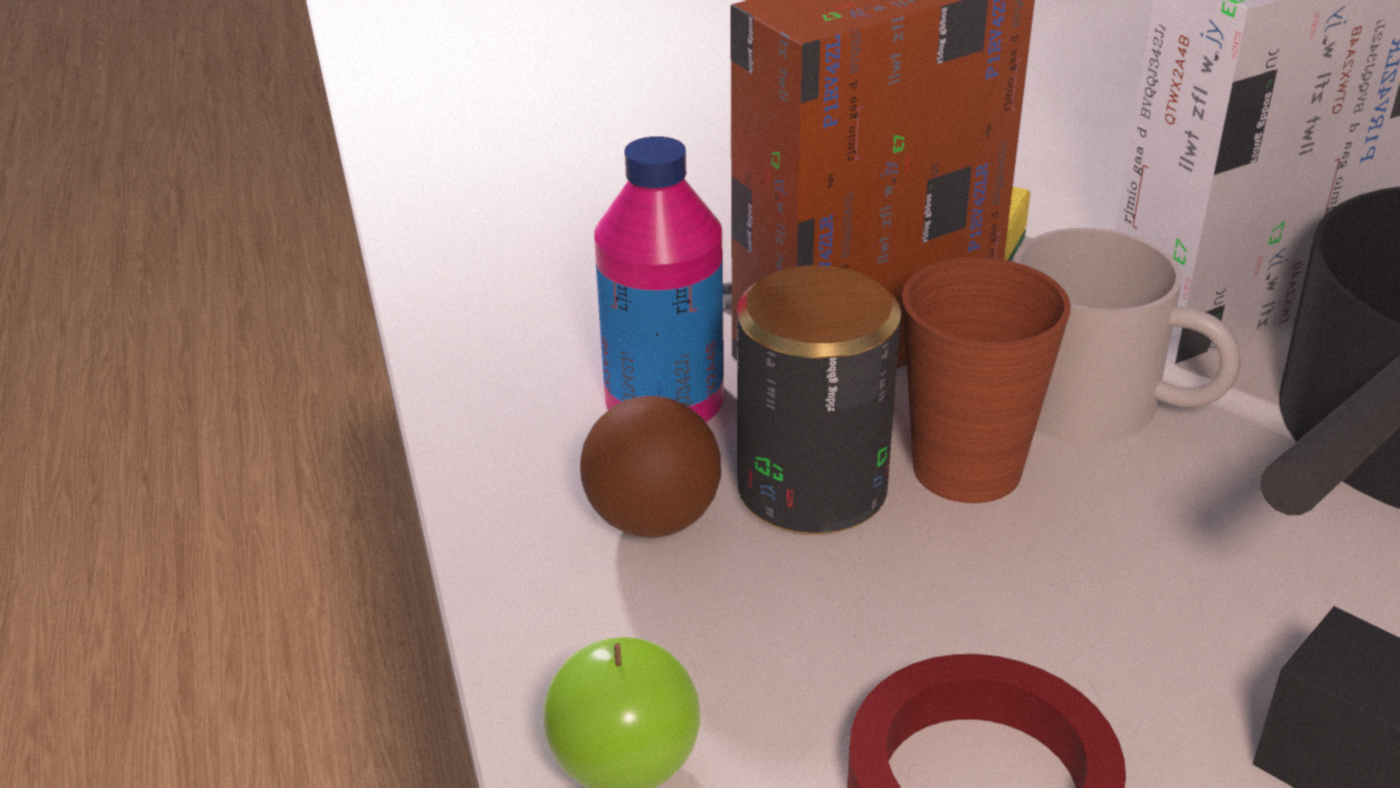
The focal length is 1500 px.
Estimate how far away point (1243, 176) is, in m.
0.767
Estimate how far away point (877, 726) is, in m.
0.586
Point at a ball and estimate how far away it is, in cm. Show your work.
Pixel: (650, 466)
Edges: (650, 396), (650, 537)
Size in the image = 537 − 396 = 141 px
Real size ≈ 6.5 cm
Distance from the camera = focal length × real size / size in the image = 1500 × 6.5 / 141 = 69.1 cm
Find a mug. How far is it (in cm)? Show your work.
Pixel: (1118, 344)
Edges: (1117, 231), (1142, 429)
Size in the image = √((1142 − 1117)² + (429 − 231)²) = 200 px
Real size ≈ 10.5 cm
Distance from the camera = focal length × real size / size in the image = 1500 × 10.5 / 200 = 78.8 cm
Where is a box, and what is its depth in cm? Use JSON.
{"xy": [872, 135], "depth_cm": 72.6}
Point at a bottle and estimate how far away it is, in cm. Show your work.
Pixel: (660, 284)
Edges: (597, 279), (722, 278)
Size in the image = √((722 − 597)² + (279 − 278)²) = 125 px
Real size ≈ 6.2 cm
Distance from the camera = focal length × real size / size in the image = 1500 × 6.2 / 125 = 74.4 cm
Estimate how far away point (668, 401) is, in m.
0.695
